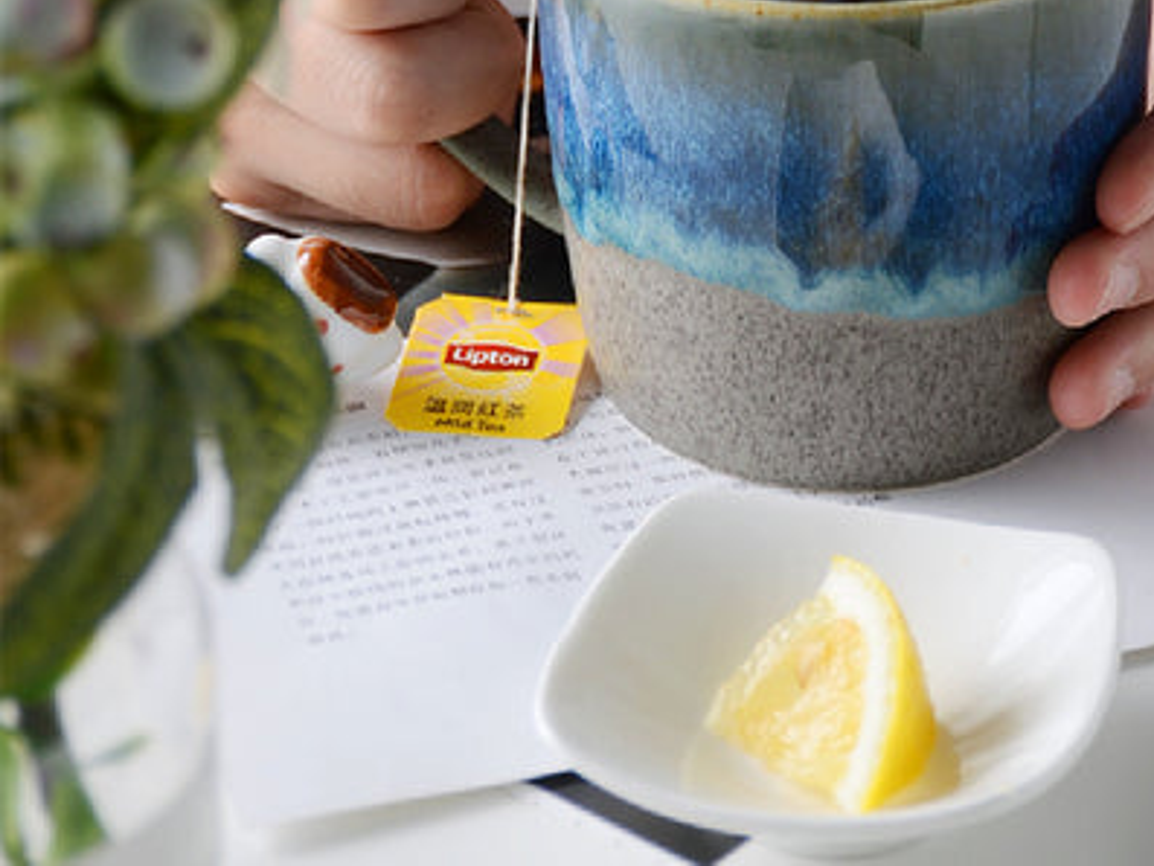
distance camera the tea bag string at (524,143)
approximately 48.9 centimeters
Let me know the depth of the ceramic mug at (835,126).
approximately 41.9 centimeters
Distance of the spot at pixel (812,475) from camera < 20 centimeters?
no
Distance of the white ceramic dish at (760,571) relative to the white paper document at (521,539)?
approximately 4.5 centimeters
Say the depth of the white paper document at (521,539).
approximately 45.1 centimeters
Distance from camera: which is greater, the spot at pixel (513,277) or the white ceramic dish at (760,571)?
the spot at pixel (513,277)
